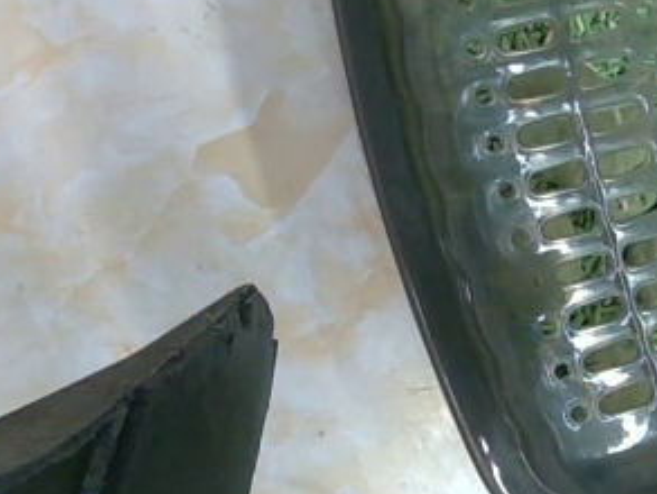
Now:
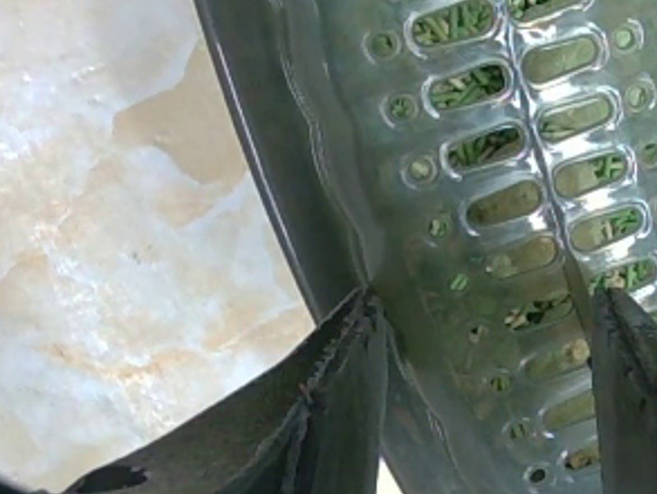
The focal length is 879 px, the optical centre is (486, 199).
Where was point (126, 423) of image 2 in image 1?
hidden
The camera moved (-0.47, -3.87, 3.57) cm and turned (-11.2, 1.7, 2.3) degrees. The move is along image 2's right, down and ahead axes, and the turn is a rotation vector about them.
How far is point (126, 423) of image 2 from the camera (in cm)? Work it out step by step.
Same point in image 1: hidden, so can't triangulate
Depth by eye: about 21.7 cm
